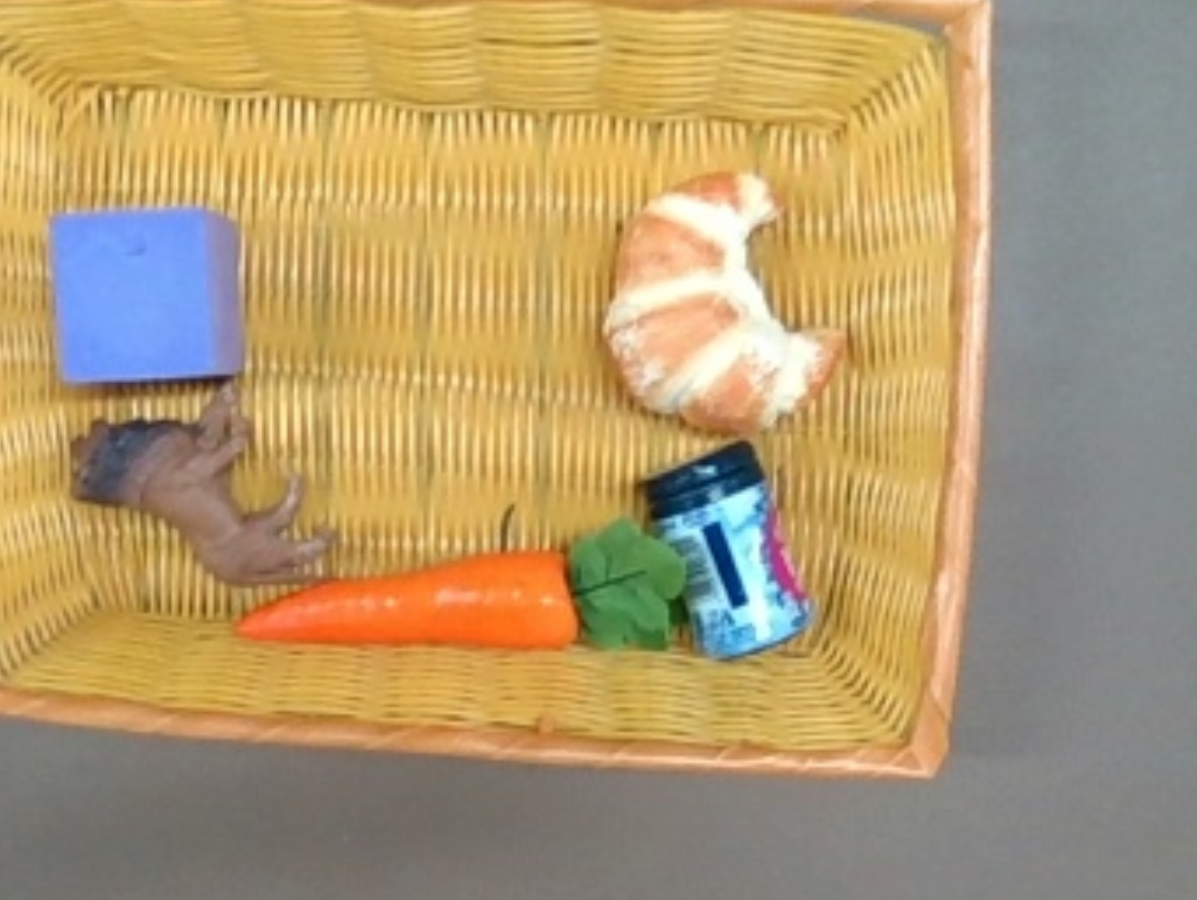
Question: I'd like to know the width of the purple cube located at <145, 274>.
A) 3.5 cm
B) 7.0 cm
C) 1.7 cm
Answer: B

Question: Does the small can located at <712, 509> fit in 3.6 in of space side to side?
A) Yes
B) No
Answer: A

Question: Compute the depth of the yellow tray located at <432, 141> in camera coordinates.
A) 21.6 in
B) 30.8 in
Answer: A

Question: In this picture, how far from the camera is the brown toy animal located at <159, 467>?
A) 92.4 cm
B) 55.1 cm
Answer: B

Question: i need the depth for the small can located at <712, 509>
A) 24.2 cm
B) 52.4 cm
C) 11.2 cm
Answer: B

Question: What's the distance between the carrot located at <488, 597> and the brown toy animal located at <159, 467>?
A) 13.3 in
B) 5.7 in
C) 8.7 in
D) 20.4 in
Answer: B

